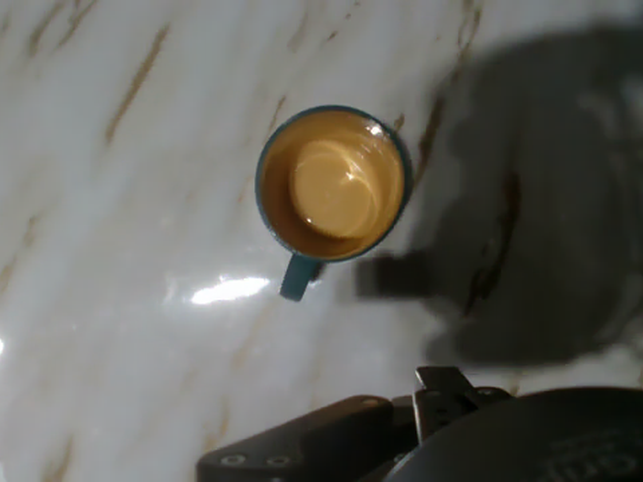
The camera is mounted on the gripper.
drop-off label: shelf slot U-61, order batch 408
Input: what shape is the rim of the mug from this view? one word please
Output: round
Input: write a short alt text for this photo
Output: empty mug on a marble surface, seen from above
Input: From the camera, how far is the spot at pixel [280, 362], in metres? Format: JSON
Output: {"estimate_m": 0.423}
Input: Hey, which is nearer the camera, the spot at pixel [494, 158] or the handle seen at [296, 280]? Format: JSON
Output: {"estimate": "handle seen at [296, 280]"}
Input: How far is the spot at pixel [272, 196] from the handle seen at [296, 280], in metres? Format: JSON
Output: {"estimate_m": 0.053}
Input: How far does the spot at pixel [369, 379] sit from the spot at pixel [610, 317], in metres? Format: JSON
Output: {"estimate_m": 0.177}
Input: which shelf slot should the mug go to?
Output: slot U-61
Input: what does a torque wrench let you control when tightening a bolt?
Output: how tight the bolt gets
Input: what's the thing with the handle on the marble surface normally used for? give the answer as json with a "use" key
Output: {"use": "holding drinks"}
